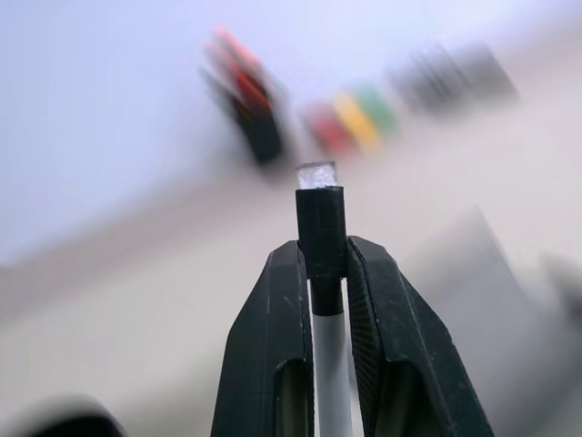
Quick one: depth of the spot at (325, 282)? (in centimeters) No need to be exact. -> Close to 10 centimeters.
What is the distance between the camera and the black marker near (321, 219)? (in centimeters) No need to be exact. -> 10 centimeters or so.
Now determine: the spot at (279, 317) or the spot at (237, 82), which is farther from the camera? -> The spot at (237, 82) is the farther one.
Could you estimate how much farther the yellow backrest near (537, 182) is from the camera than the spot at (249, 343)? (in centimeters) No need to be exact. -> I can't see the yellow backrest here.
